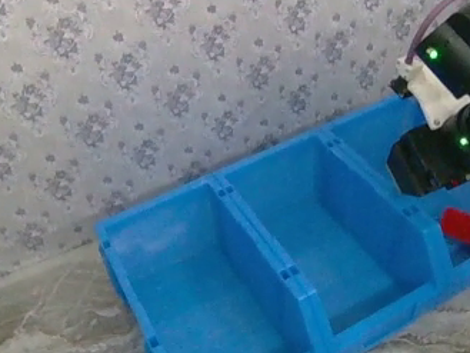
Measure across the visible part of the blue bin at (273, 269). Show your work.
Actual size ~ 24.8 cm
Edges: (276, 146), (375, 343)
Size in the image = sqrt((375 - 276)**2 + (343 - 146)**2) = 220 px
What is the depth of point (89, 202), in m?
0.751
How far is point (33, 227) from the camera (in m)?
0.737
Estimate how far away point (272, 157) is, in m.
0.692
